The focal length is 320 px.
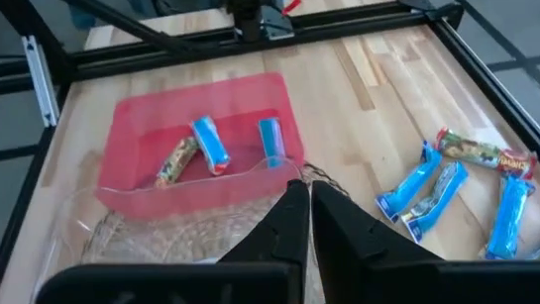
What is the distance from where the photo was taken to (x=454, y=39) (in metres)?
0.583

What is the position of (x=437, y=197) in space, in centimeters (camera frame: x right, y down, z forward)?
(20.8, 5.6, 39.1)

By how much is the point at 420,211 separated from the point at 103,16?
0.568m

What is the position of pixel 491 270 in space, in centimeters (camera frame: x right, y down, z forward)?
(2.4, 1.3, 3.4)

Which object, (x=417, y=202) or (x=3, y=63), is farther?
(x=3, y=63)

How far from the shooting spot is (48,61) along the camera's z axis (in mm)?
589

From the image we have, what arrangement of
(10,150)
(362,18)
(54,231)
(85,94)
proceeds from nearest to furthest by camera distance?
(54,231) < (85,94) < (362,18) < (10,150)

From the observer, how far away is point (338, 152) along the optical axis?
0.473 metres

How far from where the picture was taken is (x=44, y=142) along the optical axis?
546mm

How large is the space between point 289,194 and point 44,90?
0.621 meters

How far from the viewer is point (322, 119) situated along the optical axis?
514 millimetres

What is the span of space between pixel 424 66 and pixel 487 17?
1951 millimetres

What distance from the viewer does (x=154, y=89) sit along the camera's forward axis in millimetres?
597

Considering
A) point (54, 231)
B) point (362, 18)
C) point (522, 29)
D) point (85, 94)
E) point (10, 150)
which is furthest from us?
point (522, 29)

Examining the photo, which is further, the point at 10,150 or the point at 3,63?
the point at 10,150

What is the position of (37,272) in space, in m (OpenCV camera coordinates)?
(-0.287, 0.149, 0.414)

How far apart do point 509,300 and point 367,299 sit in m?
0.029

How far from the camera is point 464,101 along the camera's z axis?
50.6cm

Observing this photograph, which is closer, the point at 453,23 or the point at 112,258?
the point at 112,258

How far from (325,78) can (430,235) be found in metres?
0.311

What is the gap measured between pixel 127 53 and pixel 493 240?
68.3cm

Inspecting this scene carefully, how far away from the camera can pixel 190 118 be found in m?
0.532

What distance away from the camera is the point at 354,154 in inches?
18.42
